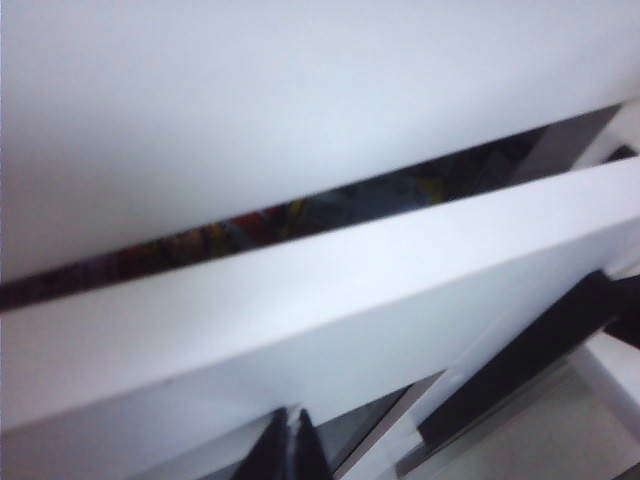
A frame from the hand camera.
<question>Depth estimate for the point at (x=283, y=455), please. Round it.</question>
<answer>about 8 cm</answer>
